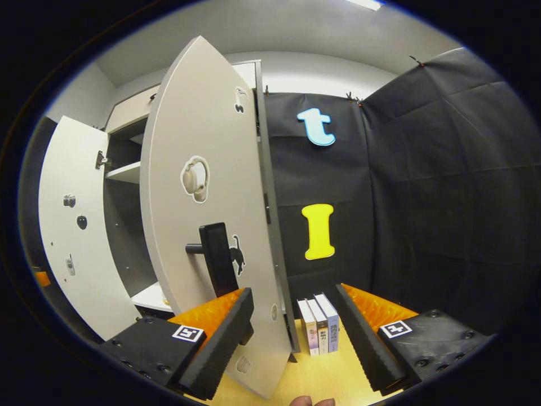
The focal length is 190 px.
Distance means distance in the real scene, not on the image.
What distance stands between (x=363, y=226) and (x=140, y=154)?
1.223 m

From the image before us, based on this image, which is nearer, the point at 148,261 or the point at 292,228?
the point at 148,261

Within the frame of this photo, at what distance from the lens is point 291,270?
3.034 ft

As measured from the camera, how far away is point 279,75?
106.4 centimetres

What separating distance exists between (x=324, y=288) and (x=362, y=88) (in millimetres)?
1744

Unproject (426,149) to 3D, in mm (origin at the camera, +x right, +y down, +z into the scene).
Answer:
(719, -295, 577)

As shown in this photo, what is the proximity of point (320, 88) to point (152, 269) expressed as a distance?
1604 millimetres

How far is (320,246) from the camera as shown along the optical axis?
0.943 meters

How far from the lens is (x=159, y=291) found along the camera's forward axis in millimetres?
476

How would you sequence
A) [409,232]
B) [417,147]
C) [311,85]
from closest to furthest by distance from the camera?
[417,147] → [409,232] → [311,85]

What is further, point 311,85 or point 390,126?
point 311,85

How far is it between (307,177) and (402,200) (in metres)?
0.542

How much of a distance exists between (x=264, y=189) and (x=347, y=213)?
749 millimetres

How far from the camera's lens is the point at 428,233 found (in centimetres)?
59.4

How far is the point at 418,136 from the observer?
60.7cm

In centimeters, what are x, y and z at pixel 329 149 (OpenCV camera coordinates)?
(34.2, -36.4, 98.5)

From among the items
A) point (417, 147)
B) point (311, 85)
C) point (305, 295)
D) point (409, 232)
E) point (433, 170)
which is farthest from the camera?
point (311, 85)

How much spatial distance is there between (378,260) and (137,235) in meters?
1.251

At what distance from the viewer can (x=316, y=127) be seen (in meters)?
0.977

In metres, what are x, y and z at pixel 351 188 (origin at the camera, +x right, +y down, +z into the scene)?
(0.474, -0.102, 0.977)

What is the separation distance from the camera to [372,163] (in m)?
0.988

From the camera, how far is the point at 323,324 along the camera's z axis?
1.360 ft

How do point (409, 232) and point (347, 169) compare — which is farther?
point (347, 169)
